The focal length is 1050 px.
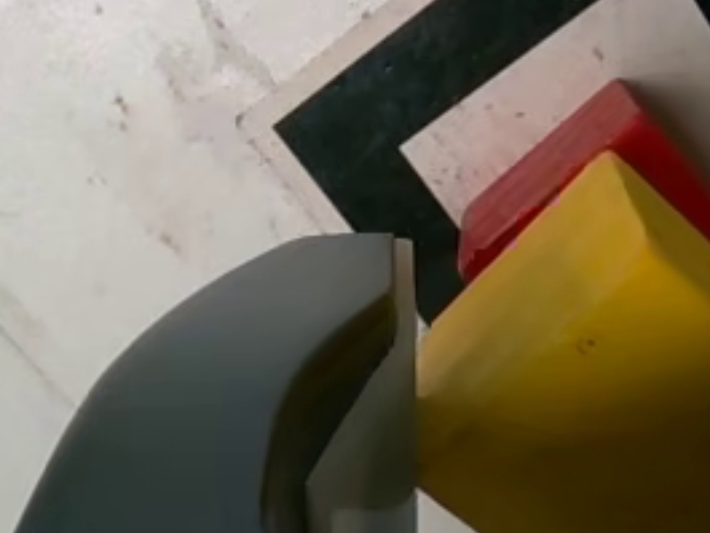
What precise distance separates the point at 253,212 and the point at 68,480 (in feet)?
0.46

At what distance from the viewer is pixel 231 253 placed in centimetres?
22.4

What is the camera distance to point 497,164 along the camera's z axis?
212 mm

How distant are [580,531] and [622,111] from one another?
3.56 inches

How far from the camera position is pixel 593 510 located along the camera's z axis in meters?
0.11

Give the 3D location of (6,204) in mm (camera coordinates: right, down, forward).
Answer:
(-74, -13, 226)

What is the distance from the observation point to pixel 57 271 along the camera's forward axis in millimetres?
230

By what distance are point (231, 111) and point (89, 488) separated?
0.14 metres

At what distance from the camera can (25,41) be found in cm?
21.4

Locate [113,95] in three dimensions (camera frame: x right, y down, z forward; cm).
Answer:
(-4.8, -3.4, 21.6)

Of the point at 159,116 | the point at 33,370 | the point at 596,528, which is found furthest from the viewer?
the point at 33,370

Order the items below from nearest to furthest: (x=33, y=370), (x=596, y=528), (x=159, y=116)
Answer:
(x=596, y=528)
(x=159, y=116)
(x=33, y=370)

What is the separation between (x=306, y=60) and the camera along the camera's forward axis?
209 millimetres

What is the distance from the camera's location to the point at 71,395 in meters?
0.24

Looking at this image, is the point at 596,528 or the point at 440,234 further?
the point at 440,234

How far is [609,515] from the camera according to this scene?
11.2 cm

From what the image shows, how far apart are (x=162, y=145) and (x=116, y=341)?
0.05 m

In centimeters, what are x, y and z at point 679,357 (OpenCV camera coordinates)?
(3.3, 0.9, 10.6)

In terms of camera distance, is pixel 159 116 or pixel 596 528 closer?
pixel 596 528

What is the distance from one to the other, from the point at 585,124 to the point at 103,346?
11.6 centimetres

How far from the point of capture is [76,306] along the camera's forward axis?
233mm
